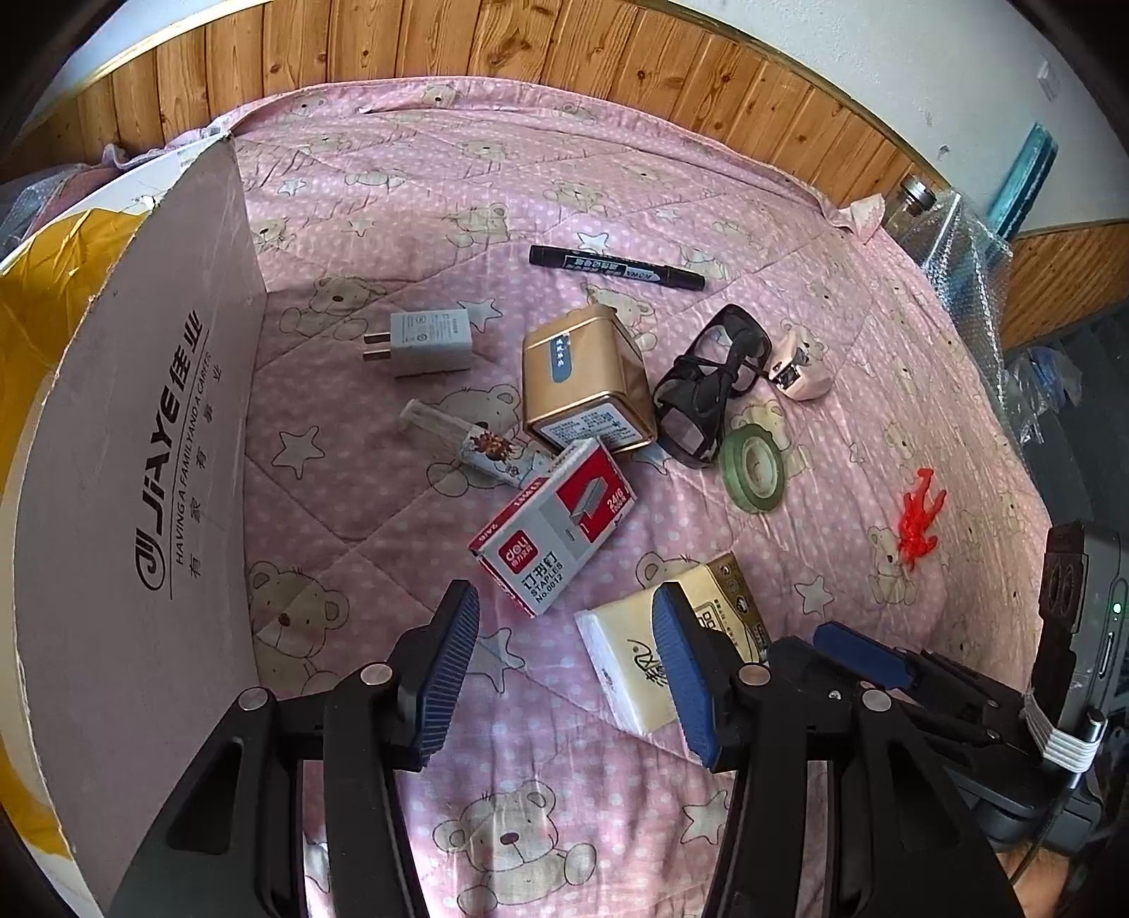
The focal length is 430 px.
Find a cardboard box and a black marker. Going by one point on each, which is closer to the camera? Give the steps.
Cardboard box: pixel (535, 546), depth ≈ 16.4 cm
Black marker: pixel (547, 256), depth ≈ 26.9 cm
Comparison: 16.4 < 26.9
Answer: cardboard box
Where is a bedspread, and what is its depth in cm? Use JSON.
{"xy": [389, 195], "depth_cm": 28.0}
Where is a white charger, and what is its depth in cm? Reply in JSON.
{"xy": [421, 342], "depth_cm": 19.9}
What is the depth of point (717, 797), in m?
0.148
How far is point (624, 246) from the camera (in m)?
0.304
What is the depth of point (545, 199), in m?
0.319
